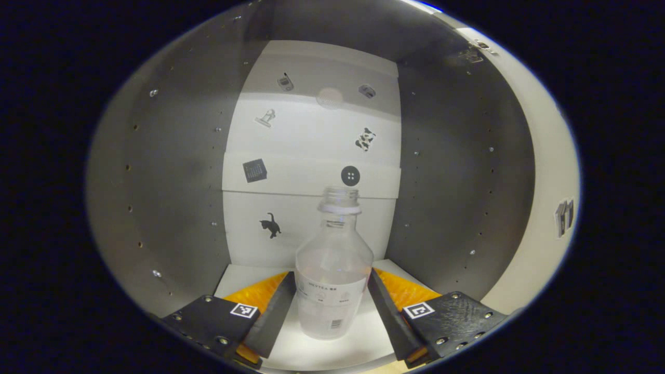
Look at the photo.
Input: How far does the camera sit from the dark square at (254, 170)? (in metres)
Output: 0.274 metres
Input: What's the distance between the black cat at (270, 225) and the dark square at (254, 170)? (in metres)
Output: 0.118 metres
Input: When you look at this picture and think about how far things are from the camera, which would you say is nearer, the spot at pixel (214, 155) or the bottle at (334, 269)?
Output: the bottle at (334, 269)
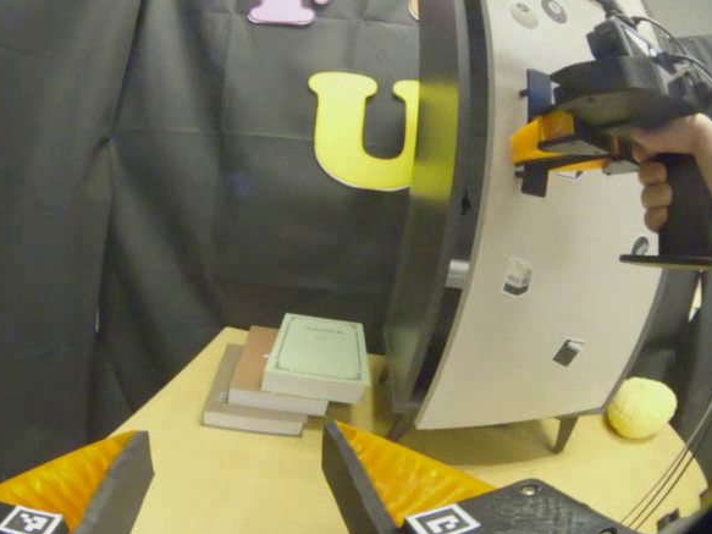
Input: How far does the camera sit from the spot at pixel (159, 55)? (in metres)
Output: 0.805 metres
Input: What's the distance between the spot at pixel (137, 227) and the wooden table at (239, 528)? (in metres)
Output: 0.842 metres
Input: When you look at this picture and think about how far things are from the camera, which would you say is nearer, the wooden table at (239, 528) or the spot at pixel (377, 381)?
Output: the wooden table at (239, 528)
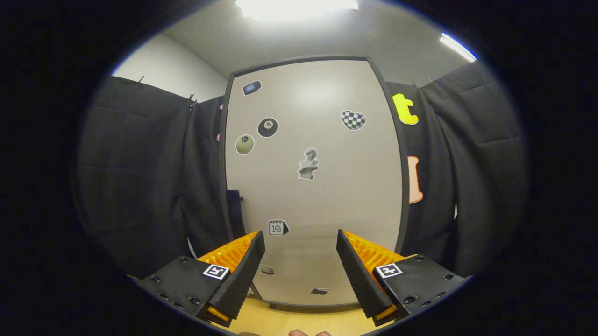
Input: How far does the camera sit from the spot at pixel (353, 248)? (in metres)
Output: 0.103 metres
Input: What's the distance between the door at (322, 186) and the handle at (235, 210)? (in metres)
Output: 0.173 metres
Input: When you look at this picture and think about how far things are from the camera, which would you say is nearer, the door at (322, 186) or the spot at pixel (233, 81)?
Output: the door at (322, 186)
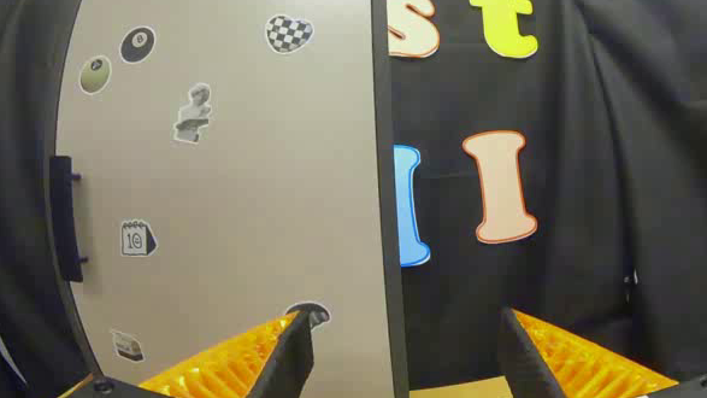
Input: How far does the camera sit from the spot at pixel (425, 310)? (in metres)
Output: 1.101 metres
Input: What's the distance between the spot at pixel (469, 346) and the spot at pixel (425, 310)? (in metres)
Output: 0.185 metres
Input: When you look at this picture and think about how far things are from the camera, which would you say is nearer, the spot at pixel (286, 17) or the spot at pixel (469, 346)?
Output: the spot at pixel (286, 17)
